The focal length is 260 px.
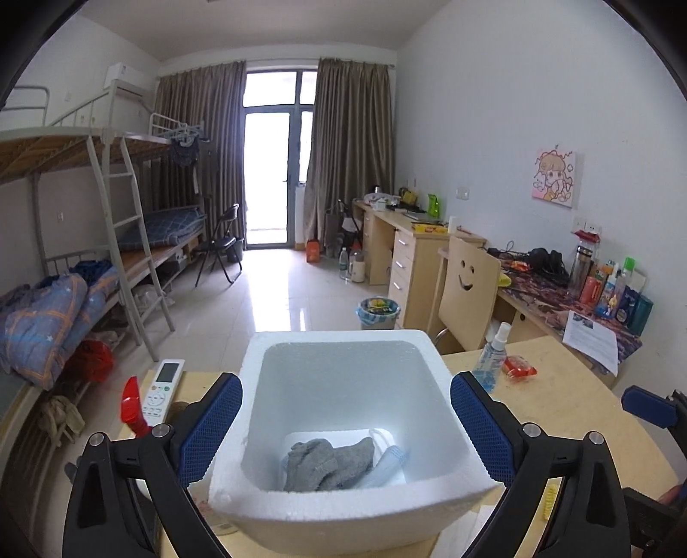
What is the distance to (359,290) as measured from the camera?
8.307ft

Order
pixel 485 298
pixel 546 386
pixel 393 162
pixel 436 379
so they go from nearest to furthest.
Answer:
1. pixel 436 379
2. pixel 546 386
3. pixel 485 298
4. pixel 393 162

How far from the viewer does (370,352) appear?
0.252m

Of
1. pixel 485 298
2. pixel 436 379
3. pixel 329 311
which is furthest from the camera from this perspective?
pixel 329 311

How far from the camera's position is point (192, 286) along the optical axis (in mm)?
2382

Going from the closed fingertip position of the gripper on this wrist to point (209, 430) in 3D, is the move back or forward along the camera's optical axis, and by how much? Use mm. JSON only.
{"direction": "back", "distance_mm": 54}

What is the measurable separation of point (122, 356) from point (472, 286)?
2137 mm

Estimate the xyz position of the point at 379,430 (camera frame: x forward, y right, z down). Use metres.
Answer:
(0.295, 0.042, 0.162)

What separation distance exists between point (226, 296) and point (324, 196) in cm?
179.3

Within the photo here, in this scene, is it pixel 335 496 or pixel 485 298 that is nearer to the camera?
pixel 335 496

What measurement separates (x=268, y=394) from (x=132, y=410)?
12.5 cm

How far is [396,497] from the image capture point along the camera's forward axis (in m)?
0.111

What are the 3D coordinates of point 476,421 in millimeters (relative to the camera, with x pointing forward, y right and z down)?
(83, 49, 46)

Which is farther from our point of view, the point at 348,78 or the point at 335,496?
the point at 348,78

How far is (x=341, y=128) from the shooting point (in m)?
2.888

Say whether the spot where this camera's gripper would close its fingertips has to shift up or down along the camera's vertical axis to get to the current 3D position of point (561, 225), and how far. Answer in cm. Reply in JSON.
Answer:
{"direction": "up", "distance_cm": 41.0}

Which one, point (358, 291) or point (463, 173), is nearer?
point (463, 173)

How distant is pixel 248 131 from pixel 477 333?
3.540 meters

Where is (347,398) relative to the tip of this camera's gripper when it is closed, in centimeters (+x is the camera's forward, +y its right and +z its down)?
(14.2, 0.2, 7.3)

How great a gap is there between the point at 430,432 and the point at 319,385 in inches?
4.73

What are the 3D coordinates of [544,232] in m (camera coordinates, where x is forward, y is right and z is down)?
(1.102, 1.076, -0.359)

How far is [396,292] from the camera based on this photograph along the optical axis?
76.04 inches

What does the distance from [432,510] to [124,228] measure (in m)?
3.490

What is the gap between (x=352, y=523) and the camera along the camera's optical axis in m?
0.106

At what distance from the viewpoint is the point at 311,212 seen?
3329mm

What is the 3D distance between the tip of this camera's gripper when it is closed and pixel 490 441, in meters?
0.079

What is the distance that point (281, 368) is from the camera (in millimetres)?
242
